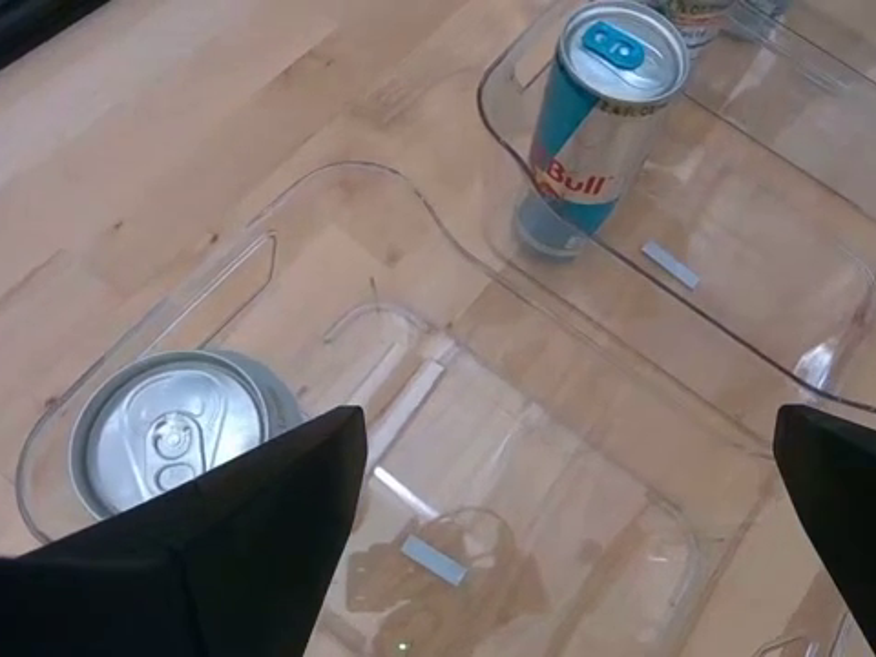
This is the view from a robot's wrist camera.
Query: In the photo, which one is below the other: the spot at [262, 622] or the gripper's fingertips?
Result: the spot at [262, 622]
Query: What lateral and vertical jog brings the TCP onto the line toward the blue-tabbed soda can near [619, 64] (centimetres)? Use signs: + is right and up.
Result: 2.9, 7.6
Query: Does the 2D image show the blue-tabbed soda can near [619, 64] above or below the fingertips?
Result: above
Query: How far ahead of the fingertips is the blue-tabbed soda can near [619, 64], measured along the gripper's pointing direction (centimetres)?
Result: 15.2
